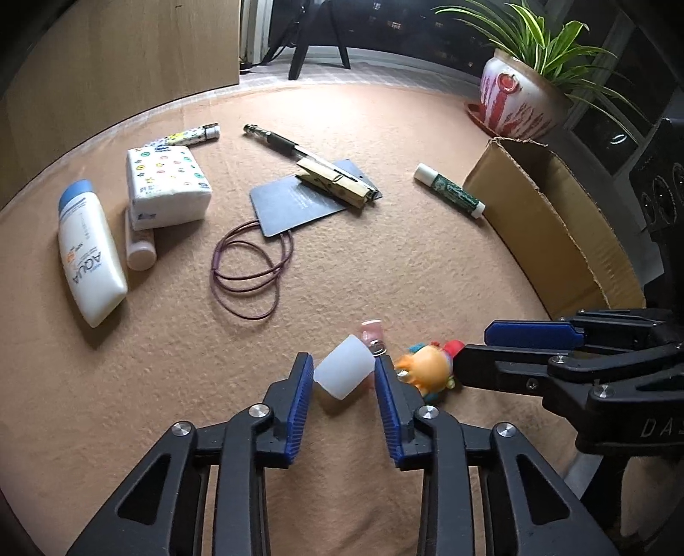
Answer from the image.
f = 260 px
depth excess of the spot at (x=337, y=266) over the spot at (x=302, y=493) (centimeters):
6.0
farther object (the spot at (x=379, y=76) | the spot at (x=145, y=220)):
spot at (x=379, y=76)
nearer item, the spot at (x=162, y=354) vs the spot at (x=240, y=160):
spot at (x=162, y=354)
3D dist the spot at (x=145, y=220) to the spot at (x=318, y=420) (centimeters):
15.3
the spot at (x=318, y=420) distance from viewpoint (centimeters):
12.2
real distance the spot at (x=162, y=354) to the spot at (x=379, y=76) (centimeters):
52.3
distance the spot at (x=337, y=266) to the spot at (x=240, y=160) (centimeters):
12.9
